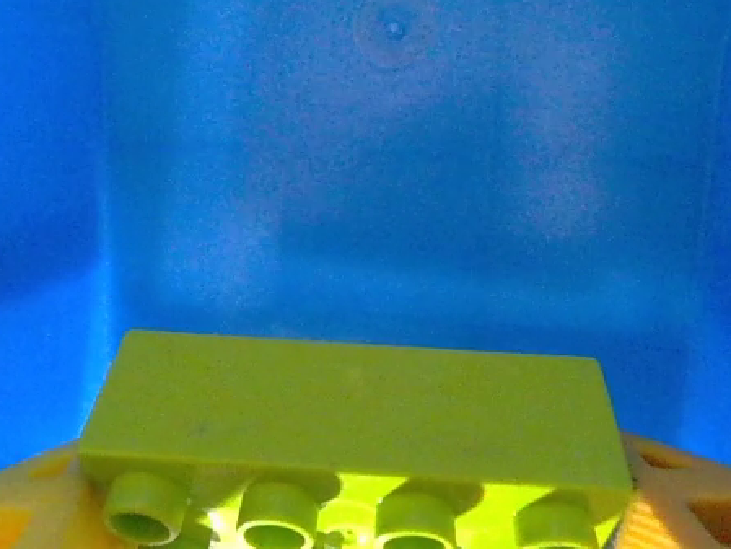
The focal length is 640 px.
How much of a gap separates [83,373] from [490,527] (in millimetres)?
97

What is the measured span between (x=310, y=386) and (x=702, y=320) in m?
0.088

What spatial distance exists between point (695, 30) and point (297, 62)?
0.078 meters

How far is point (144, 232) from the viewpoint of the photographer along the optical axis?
140mm

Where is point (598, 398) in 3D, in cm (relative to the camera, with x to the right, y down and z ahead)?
(3.0, 1.6, 8.5)

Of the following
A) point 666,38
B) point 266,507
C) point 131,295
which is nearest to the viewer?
point 266,507

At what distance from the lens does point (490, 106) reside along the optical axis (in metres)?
0.127

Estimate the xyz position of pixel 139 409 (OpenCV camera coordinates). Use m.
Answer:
(-0.028, 0.017, 0.080)

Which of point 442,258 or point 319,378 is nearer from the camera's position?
point 319,378

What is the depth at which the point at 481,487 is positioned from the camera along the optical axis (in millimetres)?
76

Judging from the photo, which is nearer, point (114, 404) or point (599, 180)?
point (114, 404)

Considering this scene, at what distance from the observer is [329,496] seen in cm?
7.9

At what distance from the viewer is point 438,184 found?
0.431 ft

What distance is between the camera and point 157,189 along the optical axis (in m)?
0.138

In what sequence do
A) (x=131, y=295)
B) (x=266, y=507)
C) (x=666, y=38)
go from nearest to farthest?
(x=266, y=507)
(x=666, y=38)
(x=131, y=295)

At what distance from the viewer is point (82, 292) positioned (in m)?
0.137

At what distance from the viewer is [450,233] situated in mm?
133

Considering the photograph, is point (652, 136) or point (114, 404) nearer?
point (114, 404)

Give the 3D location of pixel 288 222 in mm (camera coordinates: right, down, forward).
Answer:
(-17, -11, 137)

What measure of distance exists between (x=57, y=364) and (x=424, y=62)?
0.098m

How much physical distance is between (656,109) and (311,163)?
2.73 inches

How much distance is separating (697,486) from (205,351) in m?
0.062

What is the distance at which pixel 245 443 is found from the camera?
78 mm
